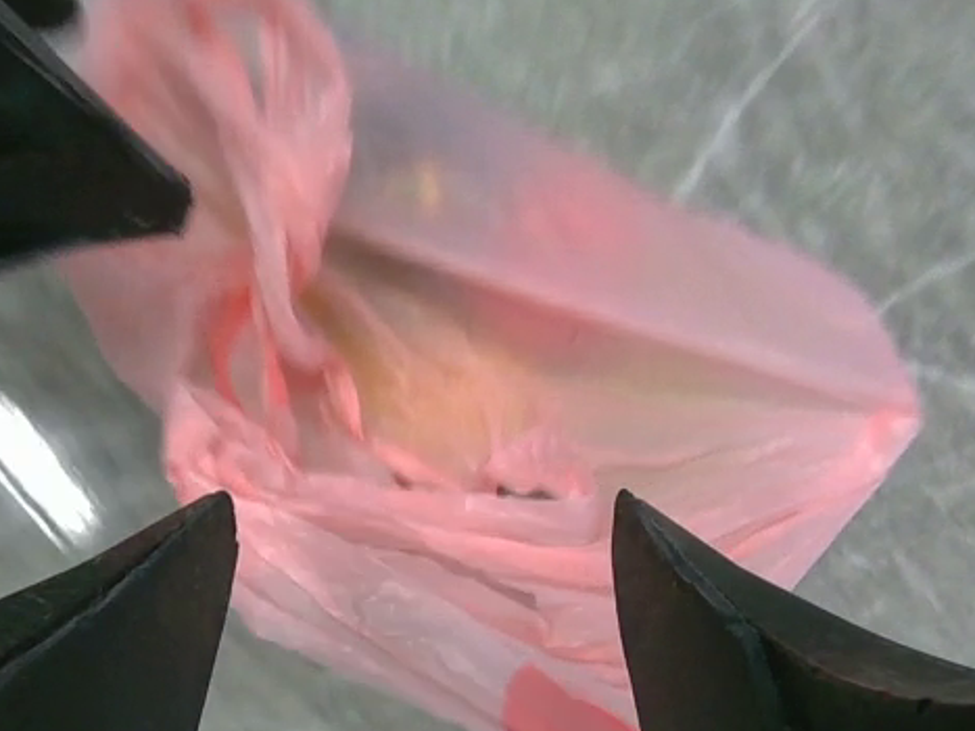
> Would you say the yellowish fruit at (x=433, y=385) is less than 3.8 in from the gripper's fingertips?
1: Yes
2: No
2
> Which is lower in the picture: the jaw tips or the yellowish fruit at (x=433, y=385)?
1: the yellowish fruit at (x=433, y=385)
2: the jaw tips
2
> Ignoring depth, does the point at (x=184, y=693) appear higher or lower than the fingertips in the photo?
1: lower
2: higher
1
